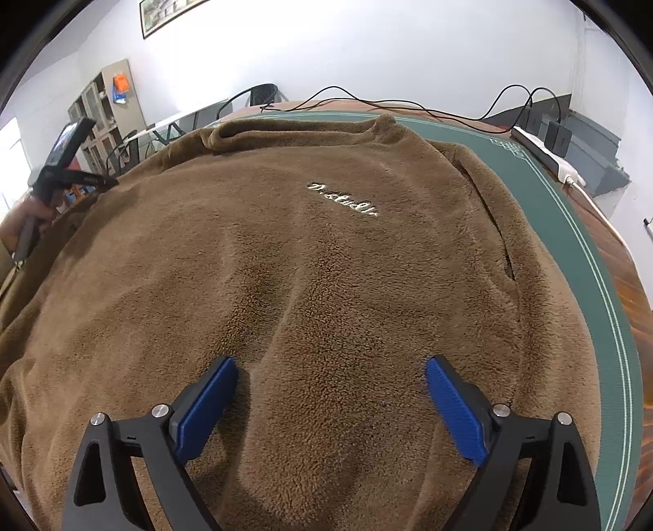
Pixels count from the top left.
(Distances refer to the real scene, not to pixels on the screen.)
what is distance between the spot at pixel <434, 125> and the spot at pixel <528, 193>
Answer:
25.3 centimetres
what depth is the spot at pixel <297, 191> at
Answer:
19.2 centimetres
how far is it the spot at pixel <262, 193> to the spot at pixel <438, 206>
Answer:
14.2 centimetres
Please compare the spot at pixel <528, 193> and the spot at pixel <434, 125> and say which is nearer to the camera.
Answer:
The spot at pixel <528, 193>
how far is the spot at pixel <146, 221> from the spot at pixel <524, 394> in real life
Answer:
31.5 centimetres
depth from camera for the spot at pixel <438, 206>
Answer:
16.8 centimetres
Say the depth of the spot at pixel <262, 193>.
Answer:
19.6 centimetres
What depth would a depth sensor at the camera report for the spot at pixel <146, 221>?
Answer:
19.4 centimetres
